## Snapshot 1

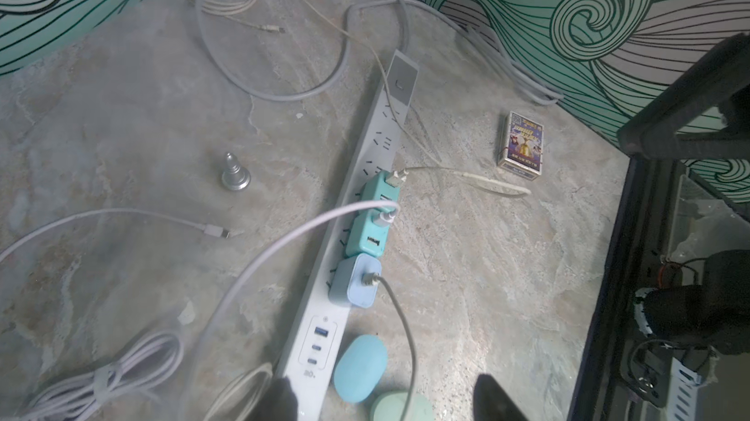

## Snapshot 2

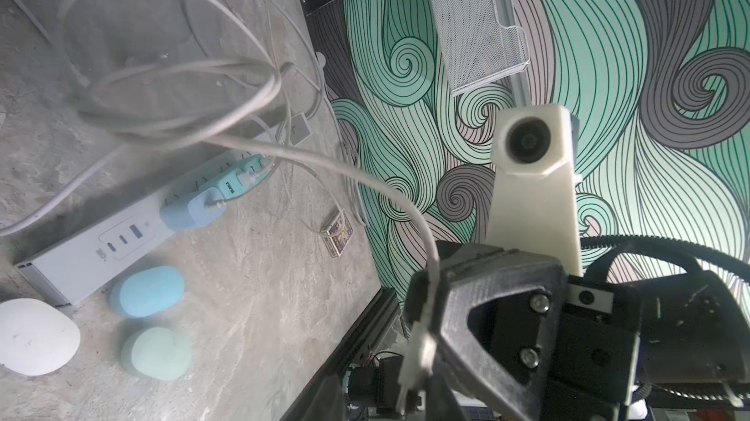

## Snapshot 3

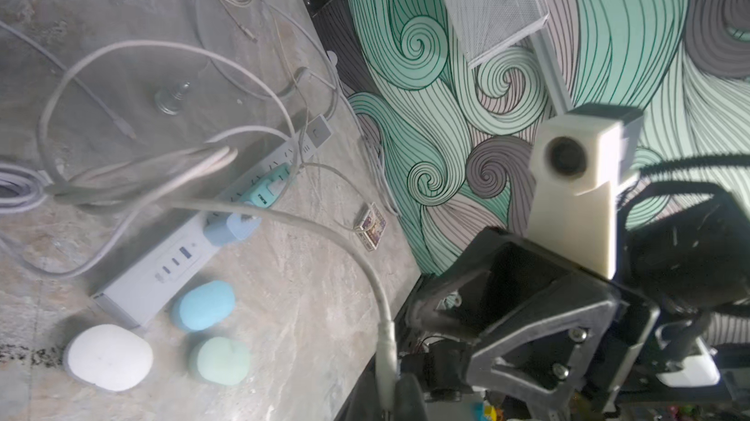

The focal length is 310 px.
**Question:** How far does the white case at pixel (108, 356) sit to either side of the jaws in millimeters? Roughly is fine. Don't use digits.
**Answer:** Left by two hundred twenty-three millimetres.

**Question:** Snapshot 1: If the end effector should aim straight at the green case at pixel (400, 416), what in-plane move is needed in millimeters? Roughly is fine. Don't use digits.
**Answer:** Right by seventeen millimetres and down by one hundred ninety-seven millimetres.

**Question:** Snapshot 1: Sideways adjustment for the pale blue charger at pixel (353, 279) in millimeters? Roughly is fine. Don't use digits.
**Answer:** Left by twenty-five millimetres.

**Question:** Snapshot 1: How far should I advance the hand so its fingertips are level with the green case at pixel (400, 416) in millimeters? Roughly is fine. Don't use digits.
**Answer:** One hundred eleven millimetres.

